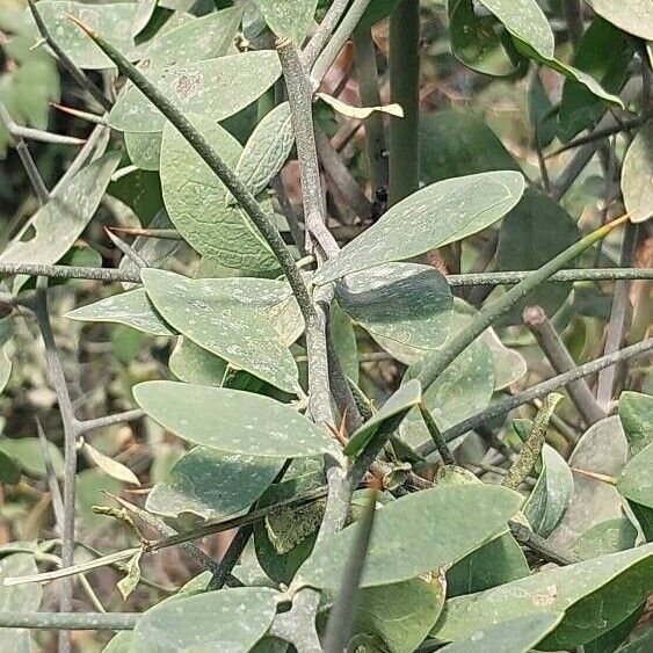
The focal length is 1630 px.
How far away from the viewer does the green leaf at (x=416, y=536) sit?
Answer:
About 28.0 cm.
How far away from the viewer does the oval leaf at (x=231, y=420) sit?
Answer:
About 30.0 cm.
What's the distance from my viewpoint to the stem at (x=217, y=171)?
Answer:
About 32.4 cm.
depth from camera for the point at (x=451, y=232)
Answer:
About 33.3 cm.
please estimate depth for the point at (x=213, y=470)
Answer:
About 34.9 cm.
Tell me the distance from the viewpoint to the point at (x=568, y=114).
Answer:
About 48.2 cm.
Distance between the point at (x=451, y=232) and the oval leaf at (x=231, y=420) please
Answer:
About 6.5 cm.
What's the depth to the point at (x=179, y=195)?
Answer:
About 38.8 cm.
